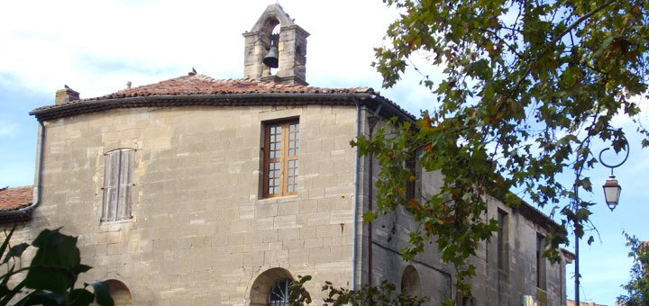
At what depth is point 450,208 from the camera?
12.0 meters

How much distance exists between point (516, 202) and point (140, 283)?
31.9 ft

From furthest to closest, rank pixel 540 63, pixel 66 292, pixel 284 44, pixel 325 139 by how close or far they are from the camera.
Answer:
pixel 284 44, pixel 325 139, pixel 540 63, pixel 66 292

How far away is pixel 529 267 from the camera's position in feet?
88.5

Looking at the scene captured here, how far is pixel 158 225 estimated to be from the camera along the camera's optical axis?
19.7 meters

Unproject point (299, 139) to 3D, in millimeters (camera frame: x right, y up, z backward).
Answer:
(-476, 251, -19031)

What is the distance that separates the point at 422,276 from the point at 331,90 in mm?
4440

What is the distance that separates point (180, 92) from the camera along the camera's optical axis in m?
20.0

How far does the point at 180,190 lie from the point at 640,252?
11278 millimetres

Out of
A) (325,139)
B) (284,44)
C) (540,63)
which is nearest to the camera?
(540,63)

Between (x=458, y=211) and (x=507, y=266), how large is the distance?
46.0ft

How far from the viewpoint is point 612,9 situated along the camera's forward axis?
11781 mm

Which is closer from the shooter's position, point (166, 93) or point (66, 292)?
point (66, 292)

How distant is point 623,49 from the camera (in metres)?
10.6

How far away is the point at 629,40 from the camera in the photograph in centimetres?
1111

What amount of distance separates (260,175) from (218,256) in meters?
1.76

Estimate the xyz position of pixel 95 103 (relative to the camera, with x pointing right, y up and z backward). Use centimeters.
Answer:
(-484, 104, -2091)

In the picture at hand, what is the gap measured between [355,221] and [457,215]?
20.1 feet

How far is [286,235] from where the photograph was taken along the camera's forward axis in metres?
18.5

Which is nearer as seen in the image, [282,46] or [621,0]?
[621,0]

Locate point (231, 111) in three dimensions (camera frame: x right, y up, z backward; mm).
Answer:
(-1852, 832, -19656)

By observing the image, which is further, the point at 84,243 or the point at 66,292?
the point at 84,243

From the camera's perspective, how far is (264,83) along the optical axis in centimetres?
2078
